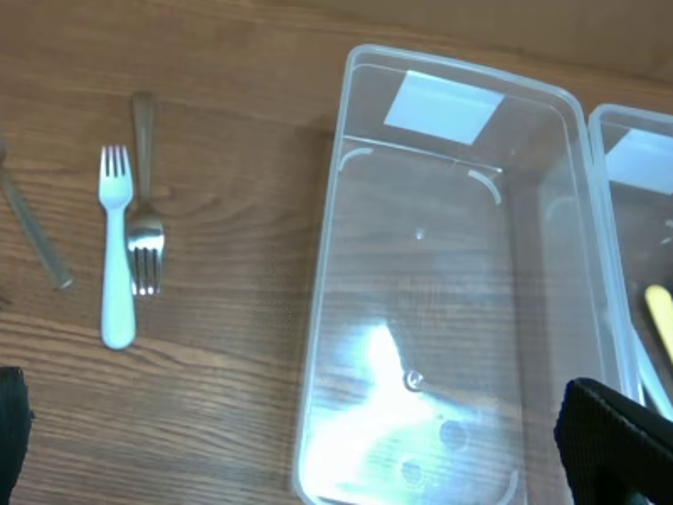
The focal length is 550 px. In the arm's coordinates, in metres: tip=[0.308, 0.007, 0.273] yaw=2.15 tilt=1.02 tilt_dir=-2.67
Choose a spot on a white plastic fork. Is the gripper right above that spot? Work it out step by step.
White plastic fork: at (116, 179)
Spot straight below the gripper: (215, 496)
Error right in the picture ≈ -0.094 m
Error up in the picture ≈ 0.218 m
Picture right, in the arm's axes = (cos(yaw), sin(yaw)) = (cos(2.15), sin(2.15)) = (-0.547, 0.837)
Picture up, in the arm's axes = (-sin(yaw), cos(yaw)) = (-0.837, -0.547)
Move = error right × picture right + error up × picture up = -0.094 × (-0.547, 0.837) + 0.218 × (-0.837, -0.547) = (-0.131, -0.198) m
Goal = tip + move = (0.308, 0.007) + (-0.131, -0.198) = (0.177, -0.191) m
Length of the move = √((-0.131)² + (-0.198)²) = 0.237 m
Lined up (within 0.02 m)? 0.237 ≥ 0.02, so no
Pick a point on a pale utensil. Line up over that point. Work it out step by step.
Pale utensil: at (143, 228)
Spot straight below the gripper: (215, 496)
Error right in the picture ≈ -0.067 m
Error up in the picture ≈ 0.177 m
Picture right, in the arm's axes = (cos(yaw), sin(yaw)) = (cos(2.15), sin(2.15)) = (-0.547, 0.837)
Picture up, in the arm's axes = (-sin(yaw), cos(yaw)) = (-0.837, -0.547)
Move = error right × picture right + error up × picture up = -0.067 × (-0.547, 0.837) + 0.177 × (-0.837, -0.547) = (-0.111, -0.153) m
Goal = tip + move = (0.308, 0.007) + (-0.111, -0.153) = (0.197, -0.146) m
Length of the move = √((-0.111)² + (-0.153)²) = 0.189 m
Lined up to begin with (within 0.02 m)? 0.189 ≥ 0.02, so no
